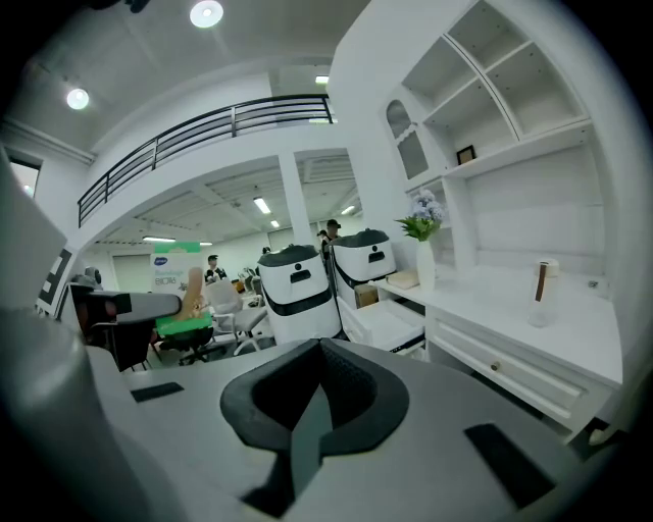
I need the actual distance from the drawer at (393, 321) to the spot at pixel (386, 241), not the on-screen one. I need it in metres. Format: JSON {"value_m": 0.789}
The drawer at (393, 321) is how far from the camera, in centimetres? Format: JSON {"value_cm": 76.8}
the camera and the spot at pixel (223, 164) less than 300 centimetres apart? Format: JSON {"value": true}
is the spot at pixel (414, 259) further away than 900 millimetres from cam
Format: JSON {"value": true}
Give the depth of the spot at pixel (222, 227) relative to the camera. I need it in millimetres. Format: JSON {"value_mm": 4050}
